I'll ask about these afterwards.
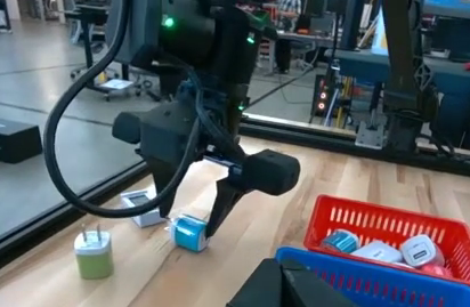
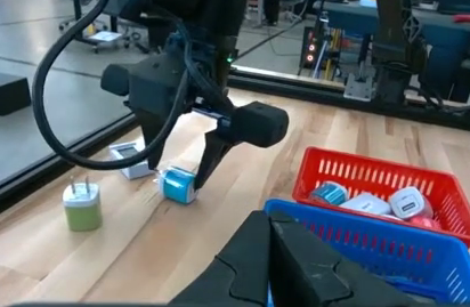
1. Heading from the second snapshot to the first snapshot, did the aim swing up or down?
up
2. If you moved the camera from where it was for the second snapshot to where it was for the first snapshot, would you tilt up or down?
up
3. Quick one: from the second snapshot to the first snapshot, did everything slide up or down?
down
